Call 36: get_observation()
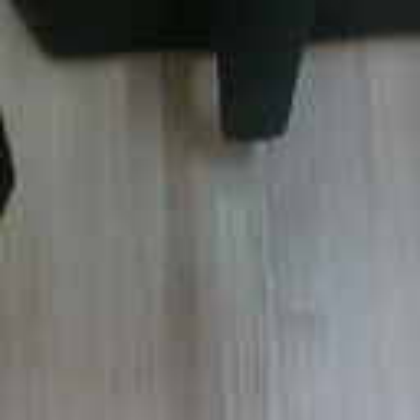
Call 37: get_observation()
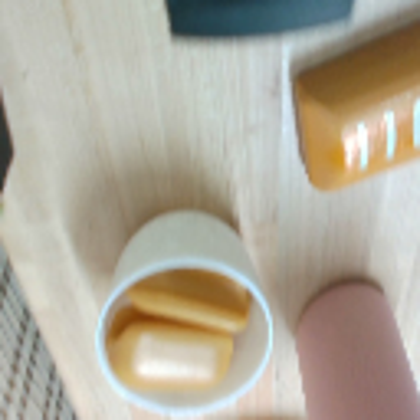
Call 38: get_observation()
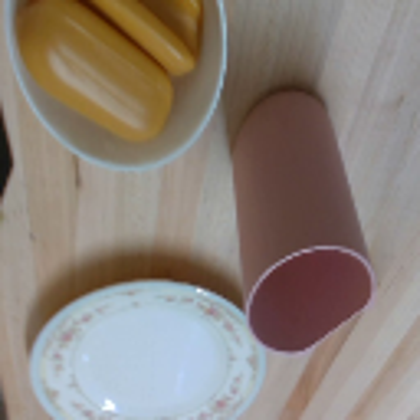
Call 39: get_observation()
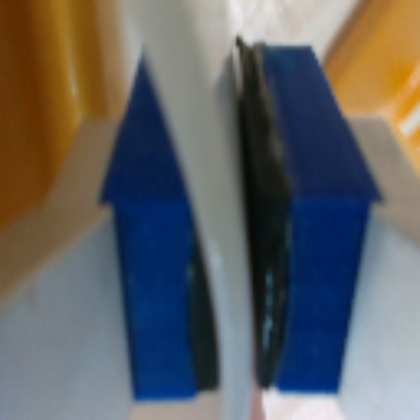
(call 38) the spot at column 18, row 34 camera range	20 cm
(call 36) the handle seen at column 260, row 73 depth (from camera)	17 cm
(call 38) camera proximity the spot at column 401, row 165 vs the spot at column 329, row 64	The spot at column 329, row 64
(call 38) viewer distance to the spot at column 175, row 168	30 cm
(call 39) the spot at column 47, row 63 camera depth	14 cm
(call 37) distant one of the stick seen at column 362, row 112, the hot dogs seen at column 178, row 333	The hot dogs
